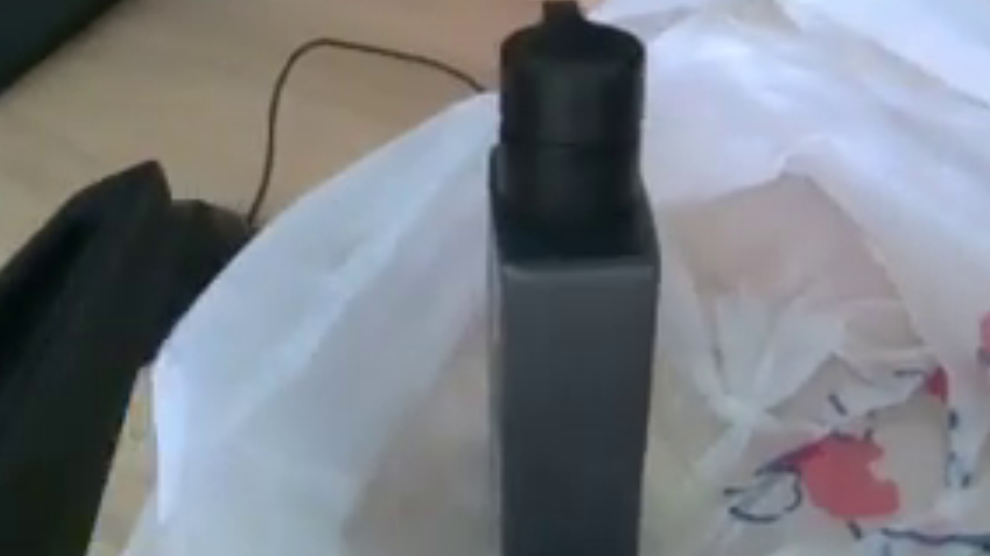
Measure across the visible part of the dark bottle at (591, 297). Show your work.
True span ≈ 3.0 cm
Edges: (491, 297), (655, 297)
Apparent span = 655 - 491 = 164 px
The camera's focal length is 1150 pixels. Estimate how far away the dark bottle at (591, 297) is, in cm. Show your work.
Distance = focal length · true span / apparent span = 1150 · 3.0 / 164 = 21.0 cm
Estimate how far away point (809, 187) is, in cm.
37.4
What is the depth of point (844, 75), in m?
0.318
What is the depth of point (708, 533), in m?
0.287
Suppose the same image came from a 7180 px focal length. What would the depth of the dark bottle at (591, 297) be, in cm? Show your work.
Distance = focal length · true span / apparent span = 7180 · 3.0 / 164 = 131.3 cm
